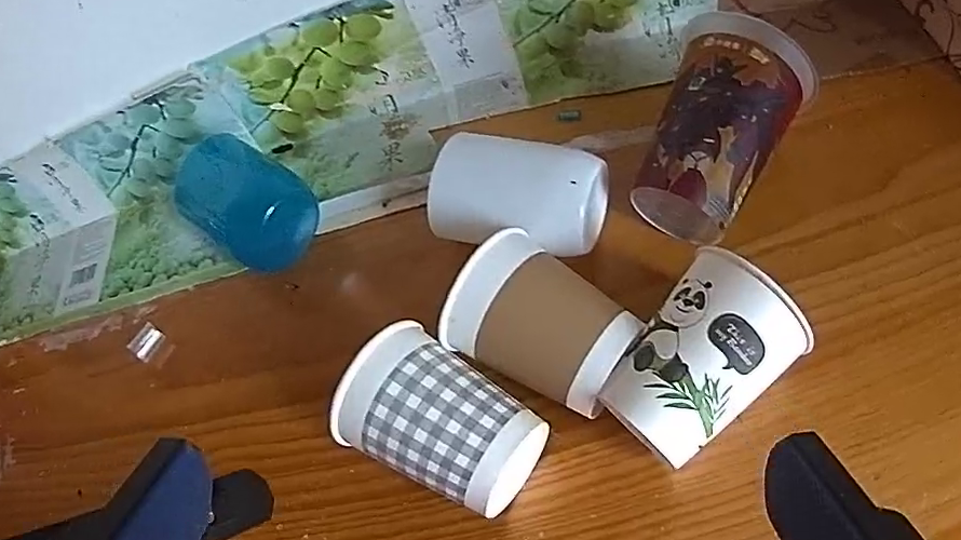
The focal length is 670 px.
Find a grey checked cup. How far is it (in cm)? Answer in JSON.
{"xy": [444, 420], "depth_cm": 27.9}
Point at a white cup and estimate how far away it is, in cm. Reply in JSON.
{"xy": [519, 193], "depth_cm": 34.9}
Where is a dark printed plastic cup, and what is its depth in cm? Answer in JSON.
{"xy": [730, 134], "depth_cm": 32.1}
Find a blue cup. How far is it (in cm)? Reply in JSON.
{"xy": [244, 204], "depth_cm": 39.6}
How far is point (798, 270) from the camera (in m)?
0.335
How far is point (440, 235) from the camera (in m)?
0.382
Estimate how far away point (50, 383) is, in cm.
43.0
